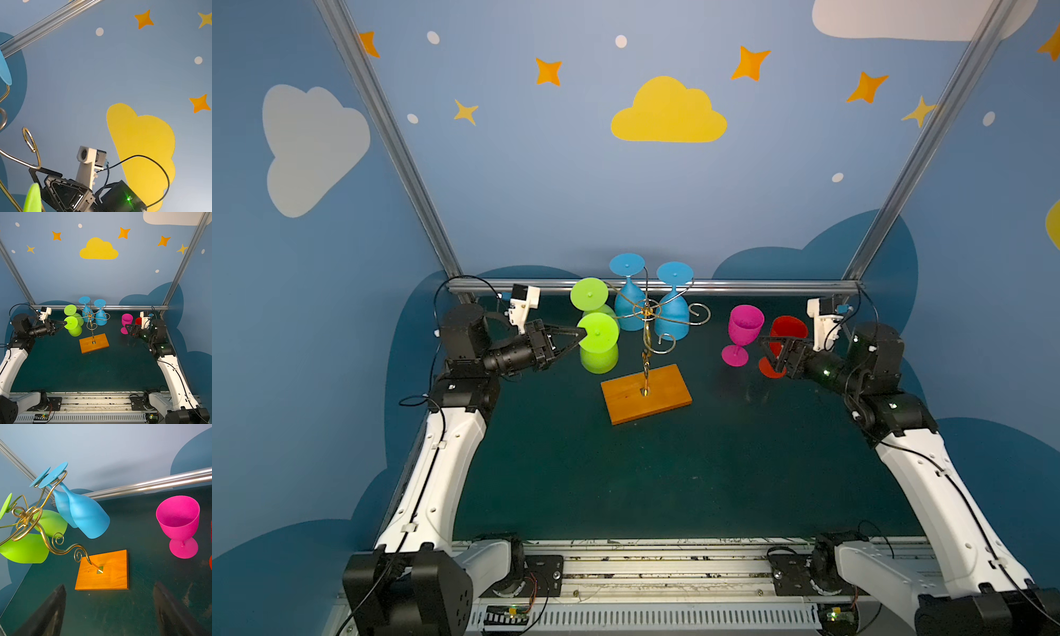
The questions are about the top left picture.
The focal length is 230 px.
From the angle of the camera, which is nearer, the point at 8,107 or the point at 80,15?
the point at 8,107

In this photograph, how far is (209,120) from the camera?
879 mm

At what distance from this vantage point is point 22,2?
0.695 metres

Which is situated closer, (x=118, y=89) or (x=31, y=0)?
(x=31, y=0)

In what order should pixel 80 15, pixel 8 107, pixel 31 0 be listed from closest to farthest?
pixel 31 0
pixel 8 107
pixel 80 15

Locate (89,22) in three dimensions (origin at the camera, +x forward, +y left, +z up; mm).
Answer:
(880, 68, 258)

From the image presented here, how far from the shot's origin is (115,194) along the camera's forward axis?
0.489 m

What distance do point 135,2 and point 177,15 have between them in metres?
0.128

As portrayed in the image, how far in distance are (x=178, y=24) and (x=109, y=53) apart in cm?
20.1

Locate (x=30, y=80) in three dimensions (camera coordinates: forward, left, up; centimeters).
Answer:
(84.3, 26.8, 9.2)

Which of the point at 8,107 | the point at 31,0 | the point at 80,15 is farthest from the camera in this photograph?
the point at 80,15

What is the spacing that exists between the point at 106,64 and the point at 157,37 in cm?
16.1

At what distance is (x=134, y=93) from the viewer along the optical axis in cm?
86.8

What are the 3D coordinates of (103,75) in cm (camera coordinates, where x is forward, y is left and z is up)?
(86.6, 1.6, 8.9)

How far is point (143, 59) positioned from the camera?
2.894 feet

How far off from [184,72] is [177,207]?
1.292 feet

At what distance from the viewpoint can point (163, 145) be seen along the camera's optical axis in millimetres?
858

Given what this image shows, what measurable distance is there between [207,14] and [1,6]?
23.98 inches

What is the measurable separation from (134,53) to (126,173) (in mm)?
365

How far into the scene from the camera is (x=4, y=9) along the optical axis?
669 mm

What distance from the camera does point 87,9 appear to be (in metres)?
0.883

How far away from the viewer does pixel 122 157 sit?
2.762 feet
